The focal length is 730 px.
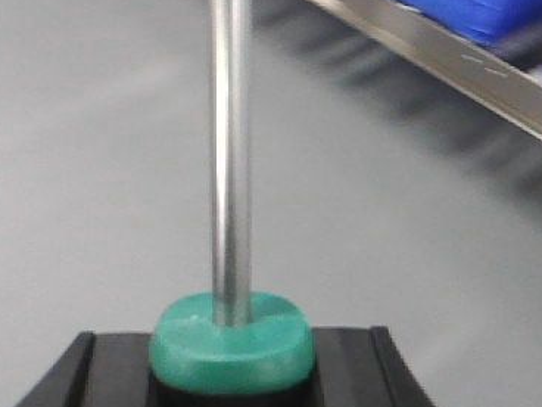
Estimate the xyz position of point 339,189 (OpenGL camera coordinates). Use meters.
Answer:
(0.160, 0.033, -1.703)

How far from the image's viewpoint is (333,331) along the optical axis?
11.9 cm

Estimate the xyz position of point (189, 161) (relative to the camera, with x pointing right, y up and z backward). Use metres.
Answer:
(-0.194, 0.100, -1.721)

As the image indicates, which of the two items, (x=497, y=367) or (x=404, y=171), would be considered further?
(x=404, y=171)

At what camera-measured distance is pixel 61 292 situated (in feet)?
4.690

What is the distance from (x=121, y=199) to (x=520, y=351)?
0.883 meters

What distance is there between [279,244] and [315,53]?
71.5 cm

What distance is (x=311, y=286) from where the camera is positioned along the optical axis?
4.921ft

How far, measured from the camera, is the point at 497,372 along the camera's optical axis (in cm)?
140.8

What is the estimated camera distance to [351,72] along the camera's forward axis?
6.600 ft

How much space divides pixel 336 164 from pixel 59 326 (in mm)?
754

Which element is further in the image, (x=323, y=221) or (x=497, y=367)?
(x=323, y=221)

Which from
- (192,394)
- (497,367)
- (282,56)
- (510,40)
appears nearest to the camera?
(192,394)

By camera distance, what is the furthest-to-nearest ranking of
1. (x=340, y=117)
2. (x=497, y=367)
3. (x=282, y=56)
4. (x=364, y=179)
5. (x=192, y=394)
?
(x=282, y=56) → (x=340, y=117) → (x=364, y=179) → (x=497, y=367) → (x=192, y=394)

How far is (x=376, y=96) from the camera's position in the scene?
194.8 centimetres

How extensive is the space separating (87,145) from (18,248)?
338 mm

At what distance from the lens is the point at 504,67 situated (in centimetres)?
146.8

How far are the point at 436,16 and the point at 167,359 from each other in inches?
61.96

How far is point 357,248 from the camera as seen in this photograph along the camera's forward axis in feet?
5.201

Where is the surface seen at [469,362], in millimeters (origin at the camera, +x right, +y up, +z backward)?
(376, -301, -1415)

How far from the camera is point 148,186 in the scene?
1650mm

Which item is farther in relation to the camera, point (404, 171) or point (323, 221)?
point (404, 171)

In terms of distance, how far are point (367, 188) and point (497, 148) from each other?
373 mm
